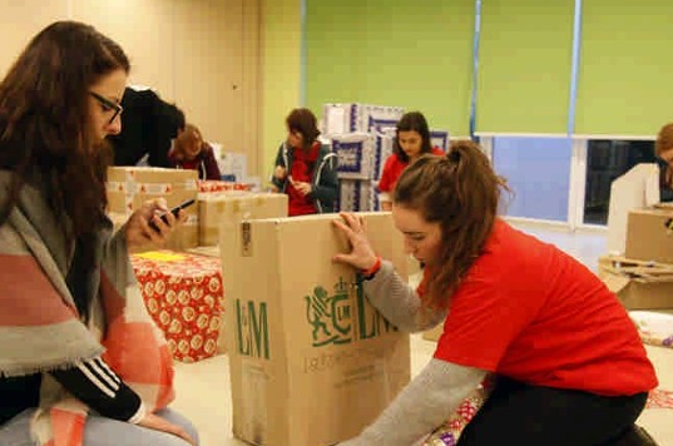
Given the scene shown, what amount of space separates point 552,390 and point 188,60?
7.99 metres

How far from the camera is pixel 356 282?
2006 mm

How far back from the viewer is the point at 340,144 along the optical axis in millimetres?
5630

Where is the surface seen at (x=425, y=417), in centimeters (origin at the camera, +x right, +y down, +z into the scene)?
(20, 43, 166)

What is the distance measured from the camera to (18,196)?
1.49 m

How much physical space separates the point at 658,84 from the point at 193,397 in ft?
16.3

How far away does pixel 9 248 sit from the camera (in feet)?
4.82

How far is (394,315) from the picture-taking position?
203 cm

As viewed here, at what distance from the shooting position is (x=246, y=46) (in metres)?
9.69

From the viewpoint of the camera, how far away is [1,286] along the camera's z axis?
1467 millimetres

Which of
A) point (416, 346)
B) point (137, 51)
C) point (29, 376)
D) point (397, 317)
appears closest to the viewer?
point (29, 376)

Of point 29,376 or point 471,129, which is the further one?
point 471,129

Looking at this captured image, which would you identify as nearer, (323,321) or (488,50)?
(323,321)

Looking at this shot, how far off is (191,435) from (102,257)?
0.46 meters

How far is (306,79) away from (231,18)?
3.87 feet

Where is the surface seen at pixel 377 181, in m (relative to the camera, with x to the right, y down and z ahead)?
(0.31, -0.31, 5.77)

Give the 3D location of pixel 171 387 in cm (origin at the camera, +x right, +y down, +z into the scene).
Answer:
(-40, 40, 185)

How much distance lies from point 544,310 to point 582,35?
5348mm

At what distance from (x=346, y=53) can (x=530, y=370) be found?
24.0 feet

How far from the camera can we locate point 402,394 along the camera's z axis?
168 cm

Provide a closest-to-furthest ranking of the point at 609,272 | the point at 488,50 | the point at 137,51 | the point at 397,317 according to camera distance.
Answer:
the point at 397,317
the point at 609,272
the point at 488,50
the point at 137,51

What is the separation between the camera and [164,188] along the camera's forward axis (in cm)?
406

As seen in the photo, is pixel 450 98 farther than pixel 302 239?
Yes
